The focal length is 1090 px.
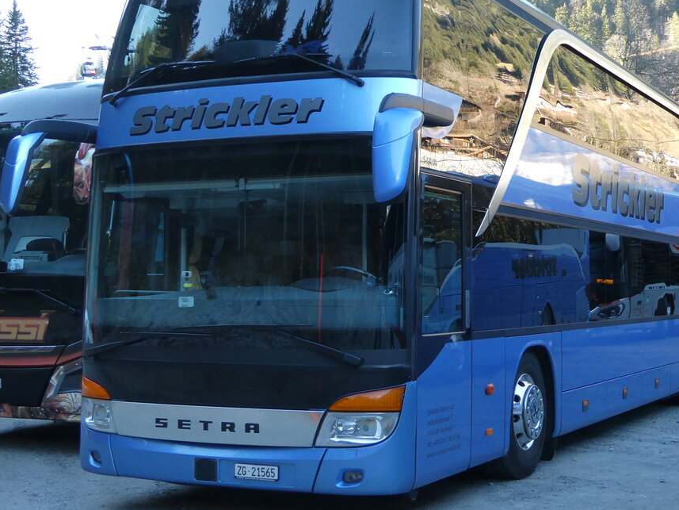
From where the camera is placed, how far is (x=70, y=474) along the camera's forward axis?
8861 millimetres

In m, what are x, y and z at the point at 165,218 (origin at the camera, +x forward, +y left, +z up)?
(6.94, 1.10, 0.23)

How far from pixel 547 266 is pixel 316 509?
2.86 meters

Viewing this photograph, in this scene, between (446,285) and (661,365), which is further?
(661,365)

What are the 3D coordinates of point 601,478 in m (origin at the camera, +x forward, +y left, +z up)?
(8.62, -2.08, -1.77)

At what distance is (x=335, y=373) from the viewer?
21.1ft

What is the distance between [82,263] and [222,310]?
3.36 m

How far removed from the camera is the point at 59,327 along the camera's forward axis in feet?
31.4

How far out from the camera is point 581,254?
956 centimetres

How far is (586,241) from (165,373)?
14.6 feet

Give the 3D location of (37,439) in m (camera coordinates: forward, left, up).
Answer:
(10.91, 2.97, -1.82)

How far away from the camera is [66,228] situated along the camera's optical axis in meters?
9.84

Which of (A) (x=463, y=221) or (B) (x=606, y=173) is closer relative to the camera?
(A) (x=463, y=221)

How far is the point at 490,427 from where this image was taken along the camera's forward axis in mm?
7722

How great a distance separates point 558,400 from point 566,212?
1590mm

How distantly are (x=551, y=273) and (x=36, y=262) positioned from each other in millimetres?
4493

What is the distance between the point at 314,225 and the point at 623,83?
5.82 m

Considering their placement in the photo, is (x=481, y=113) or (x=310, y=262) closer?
(x=310, y=262)

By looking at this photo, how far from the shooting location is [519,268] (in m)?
8.36

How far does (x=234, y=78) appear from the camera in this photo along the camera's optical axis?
694 cm

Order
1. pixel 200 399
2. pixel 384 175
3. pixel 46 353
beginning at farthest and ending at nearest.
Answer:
pixel 46 353
pixel 200 399
pixel 384 175

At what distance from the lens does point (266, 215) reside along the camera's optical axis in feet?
21.9

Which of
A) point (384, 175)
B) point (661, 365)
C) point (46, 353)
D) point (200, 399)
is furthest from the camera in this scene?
point (661, 365)
